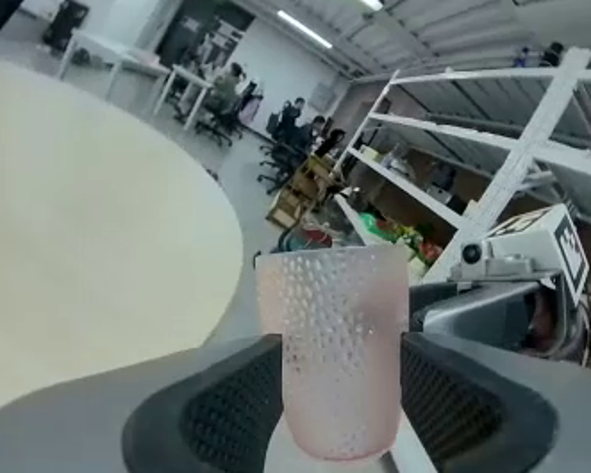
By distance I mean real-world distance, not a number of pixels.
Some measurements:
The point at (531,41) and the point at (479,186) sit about 1.75 m from each other.
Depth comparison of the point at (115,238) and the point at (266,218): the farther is the point at (266,218).
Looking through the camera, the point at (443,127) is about 1.37 m away.
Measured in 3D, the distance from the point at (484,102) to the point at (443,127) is 0.64 m.
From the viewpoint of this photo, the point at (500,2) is 1.45 m away.
